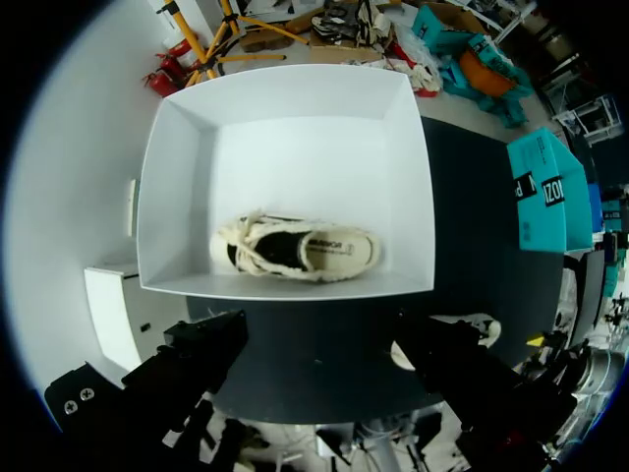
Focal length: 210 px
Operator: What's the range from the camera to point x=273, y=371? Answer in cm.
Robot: 34.5cm.
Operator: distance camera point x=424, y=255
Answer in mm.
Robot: 224mm.
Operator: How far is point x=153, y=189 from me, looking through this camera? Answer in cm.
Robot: 23.3cm.
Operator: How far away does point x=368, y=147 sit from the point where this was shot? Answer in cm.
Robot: 34.1cm.
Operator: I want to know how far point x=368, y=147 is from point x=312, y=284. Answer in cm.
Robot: 25.7cm.
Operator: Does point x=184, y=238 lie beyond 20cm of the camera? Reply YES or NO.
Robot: YES.
